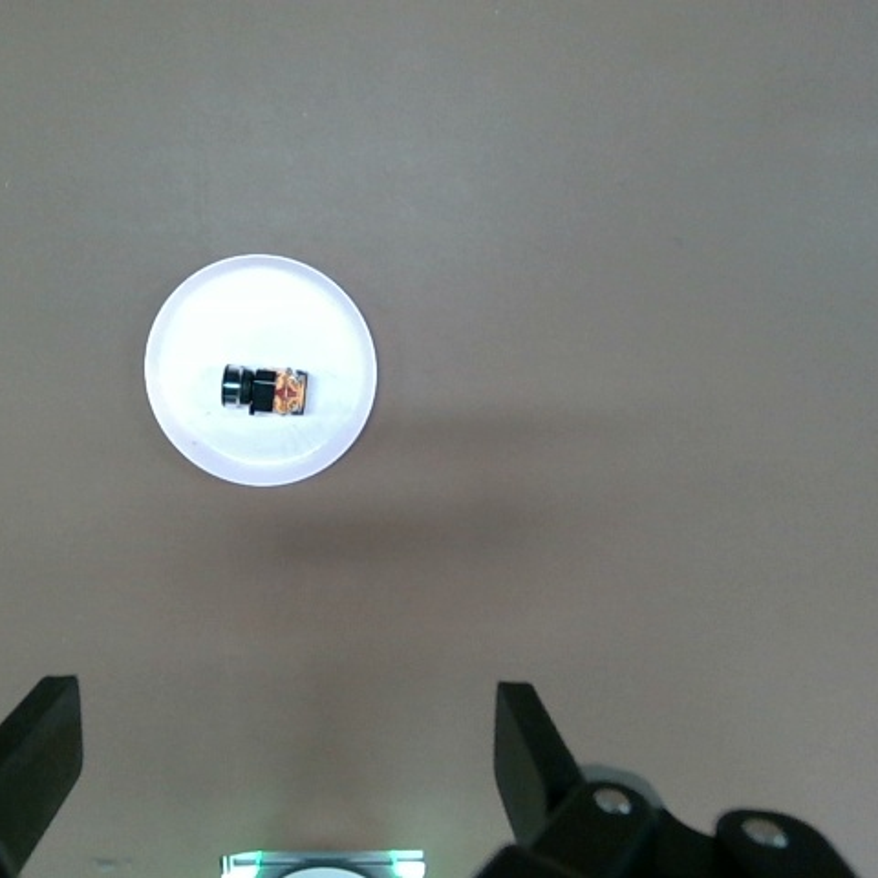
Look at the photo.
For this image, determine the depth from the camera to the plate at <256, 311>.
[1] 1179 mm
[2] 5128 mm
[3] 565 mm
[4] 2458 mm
[3]

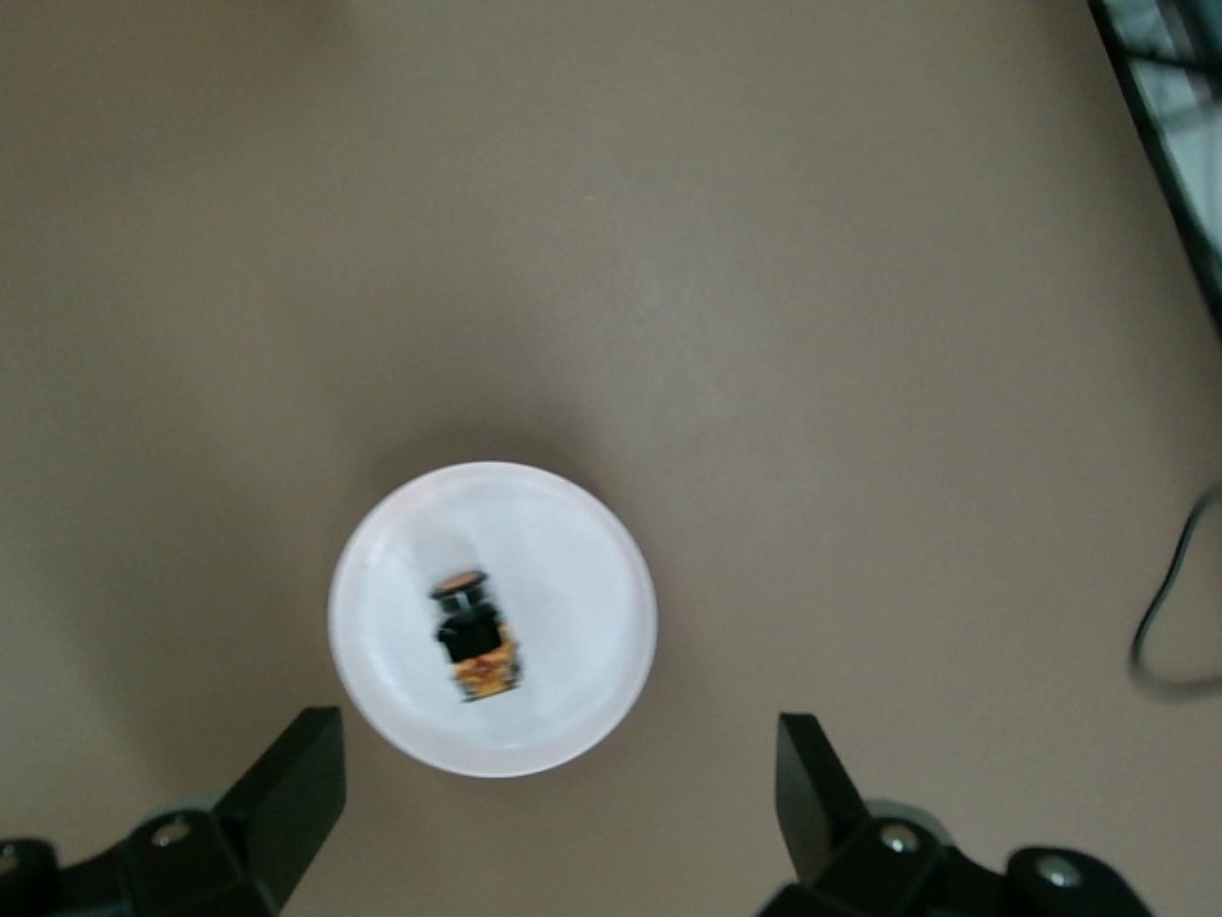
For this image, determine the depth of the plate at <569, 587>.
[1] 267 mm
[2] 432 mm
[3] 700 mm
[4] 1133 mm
[2]

